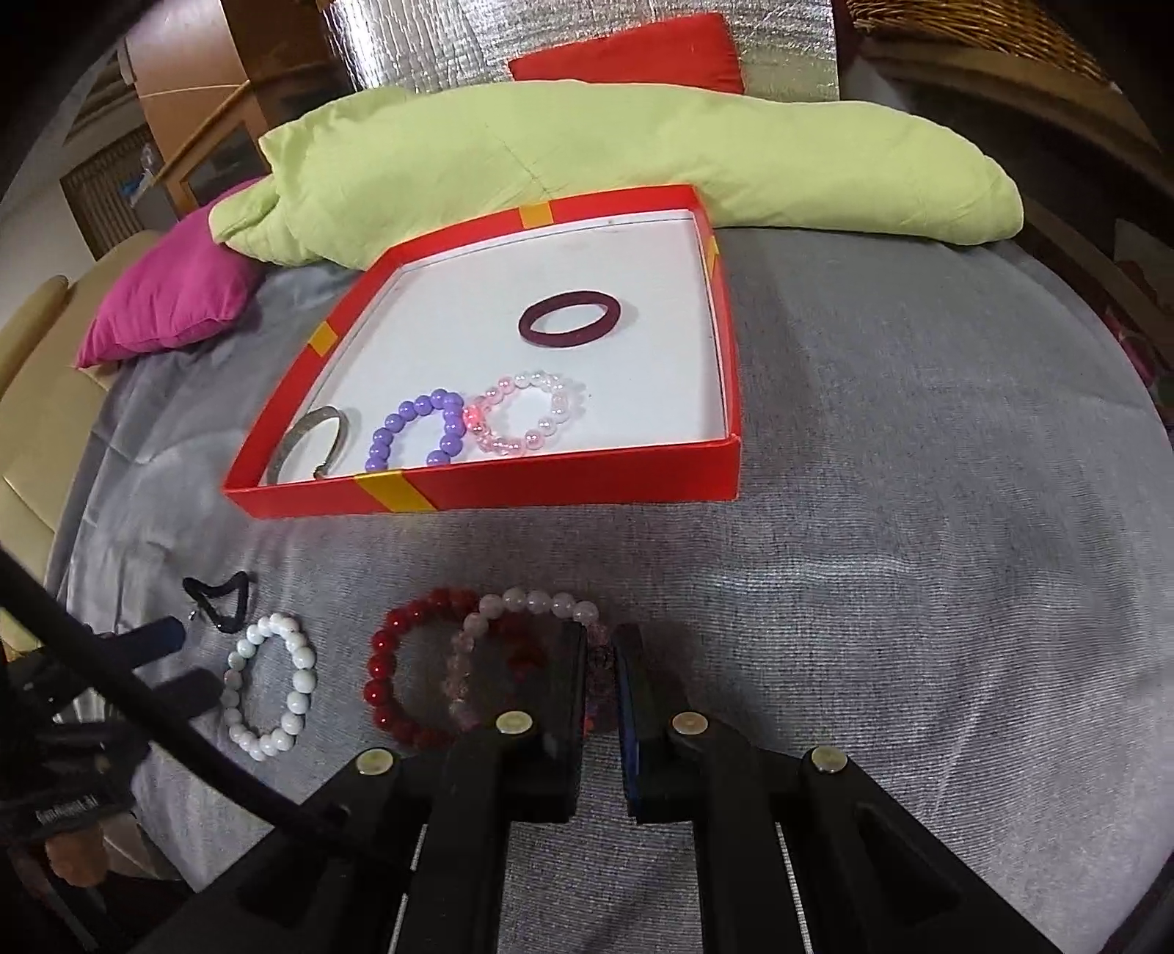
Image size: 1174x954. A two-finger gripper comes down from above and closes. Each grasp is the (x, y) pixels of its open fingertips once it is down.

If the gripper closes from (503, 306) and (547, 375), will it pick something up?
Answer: No

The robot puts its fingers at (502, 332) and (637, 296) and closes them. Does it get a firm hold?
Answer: Yes

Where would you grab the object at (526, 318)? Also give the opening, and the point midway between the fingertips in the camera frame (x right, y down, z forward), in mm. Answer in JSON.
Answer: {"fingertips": [[500, 326], [652, 322]], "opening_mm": 87, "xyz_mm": [-12, -101, 220]}

